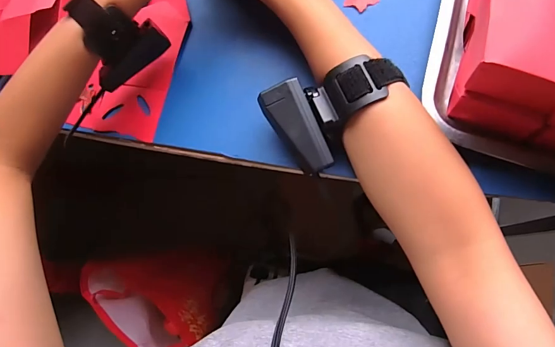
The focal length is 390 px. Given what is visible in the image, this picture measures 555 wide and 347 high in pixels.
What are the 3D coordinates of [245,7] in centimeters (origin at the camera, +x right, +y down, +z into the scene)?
(-3.4, -15.7, 35.0)

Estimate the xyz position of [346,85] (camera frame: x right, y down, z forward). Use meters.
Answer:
(0.046, -0.060, 0.257)

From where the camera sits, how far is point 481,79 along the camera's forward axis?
21.9 centimetres

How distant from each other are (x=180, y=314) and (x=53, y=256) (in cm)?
39.2

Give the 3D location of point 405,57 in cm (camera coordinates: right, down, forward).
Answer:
(11.0, -9.9, 31.4)

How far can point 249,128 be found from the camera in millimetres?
324

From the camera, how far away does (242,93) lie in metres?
0.331

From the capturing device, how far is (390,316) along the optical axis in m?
0.413

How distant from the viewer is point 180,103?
33.8 centimetres

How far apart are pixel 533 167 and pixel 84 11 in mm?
367

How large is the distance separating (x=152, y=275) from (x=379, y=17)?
2.630 feet

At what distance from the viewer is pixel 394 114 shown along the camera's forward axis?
0.253 m

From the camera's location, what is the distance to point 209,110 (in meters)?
0.333

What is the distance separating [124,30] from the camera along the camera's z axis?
0.898 ft

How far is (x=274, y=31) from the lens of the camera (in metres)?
0.342
